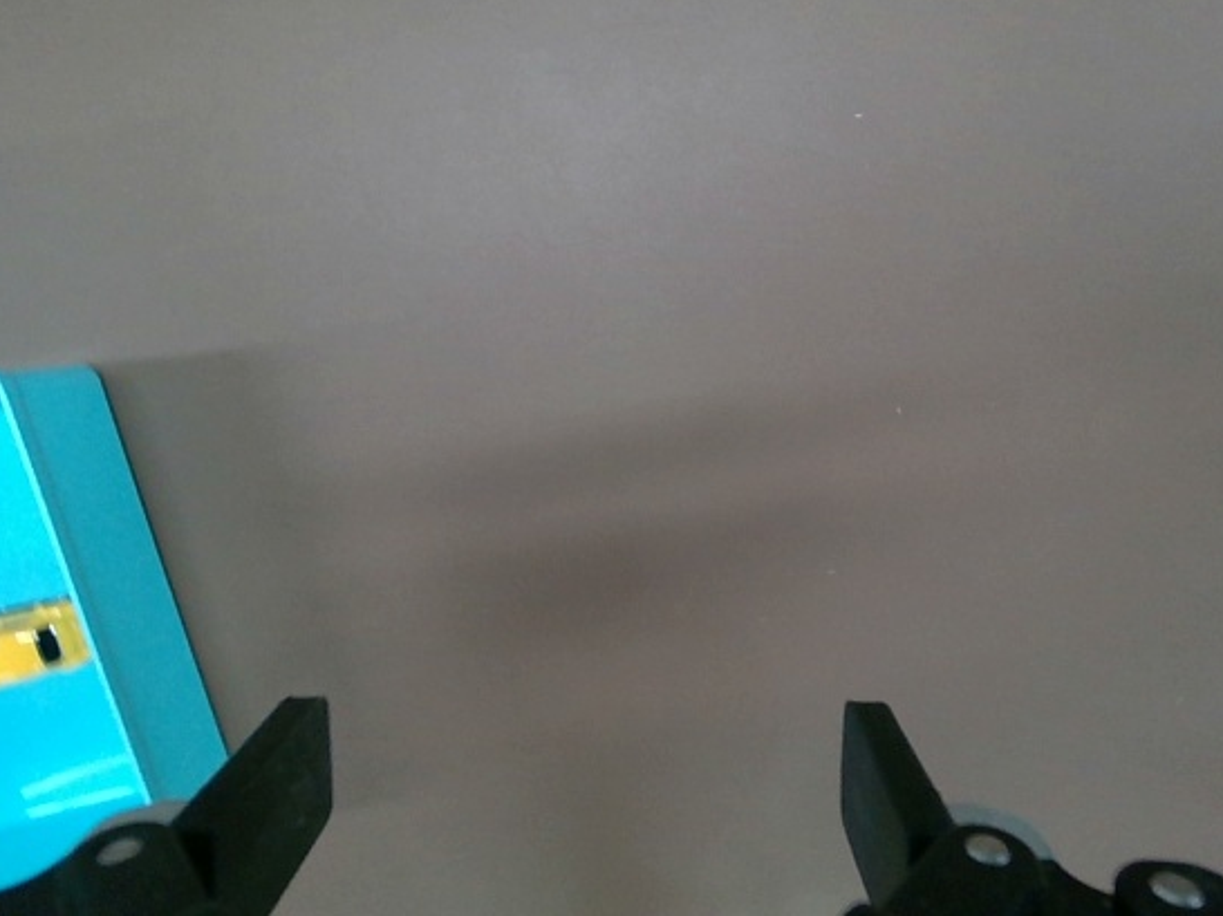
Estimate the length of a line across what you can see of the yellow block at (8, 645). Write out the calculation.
True span ≈ 4.8 cm
Opposite edges: (1, 612), (18, 684)
Span in the image = sqrt((18 - 1)^2 + (684 - 612)^2) = 74 px
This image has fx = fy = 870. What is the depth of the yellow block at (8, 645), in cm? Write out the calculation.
Depth = focal length * true span / span in the image = 870 * 4.8 / 74 = 56.4 cm
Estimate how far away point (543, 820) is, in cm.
62.8
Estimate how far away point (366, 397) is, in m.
0.57
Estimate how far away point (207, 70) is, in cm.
53.2
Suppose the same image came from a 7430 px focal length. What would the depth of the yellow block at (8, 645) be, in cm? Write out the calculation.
Depth = focal length * true span / span in the image = 7430 * 4.8 / 74 = 481.9 cm
